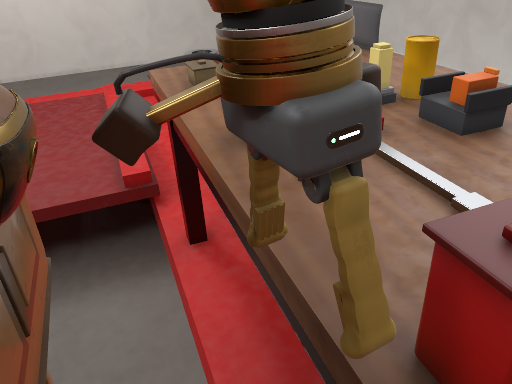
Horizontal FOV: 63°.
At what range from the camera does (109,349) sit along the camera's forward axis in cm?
152.2

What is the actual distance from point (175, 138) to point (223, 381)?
755mm

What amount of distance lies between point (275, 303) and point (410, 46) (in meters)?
0.823

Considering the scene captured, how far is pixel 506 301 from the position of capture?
0.259 m

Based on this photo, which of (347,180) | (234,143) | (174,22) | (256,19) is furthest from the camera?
(174,22)

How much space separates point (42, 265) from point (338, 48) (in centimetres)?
32.4

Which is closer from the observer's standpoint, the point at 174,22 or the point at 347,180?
the point at 347,180

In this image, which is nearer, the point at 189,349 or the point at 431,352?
the point at 431,352

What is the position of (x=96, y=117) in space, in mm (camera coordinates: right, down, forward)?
(-1011, -472, 2668)

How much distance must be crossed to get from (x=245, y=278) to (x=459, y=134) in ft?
2.829

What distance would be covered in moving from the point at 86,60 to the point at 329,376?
5.600 m

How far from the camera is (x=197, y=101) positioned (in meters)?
0.197

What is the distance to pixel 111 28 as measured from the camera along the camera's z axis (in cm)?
524.1

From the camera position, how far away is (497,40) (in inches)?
157.10

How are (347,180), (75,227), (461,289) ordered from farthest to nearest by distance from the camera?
(75,227), (461,289), (347,180)

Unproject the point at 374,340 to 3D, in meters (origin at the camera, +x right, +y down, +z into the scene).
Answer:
(0.059, 0.074, 0.211)

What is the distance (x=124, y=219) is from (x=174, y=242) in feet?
2.500

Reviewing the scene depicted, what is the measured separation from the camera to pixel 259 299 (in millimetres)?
1336

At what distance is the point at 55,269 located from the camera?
1937mm

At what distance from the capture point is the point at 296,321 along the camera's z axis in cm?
60.1

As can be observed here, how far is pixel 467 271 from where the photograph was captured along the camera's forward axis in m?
0.285

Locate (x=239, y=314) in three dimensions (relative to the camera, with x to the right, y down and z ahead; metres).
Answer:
(-0.050, 0.374, 1.285)

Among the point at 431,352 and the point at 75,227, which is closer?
the point at 431,352
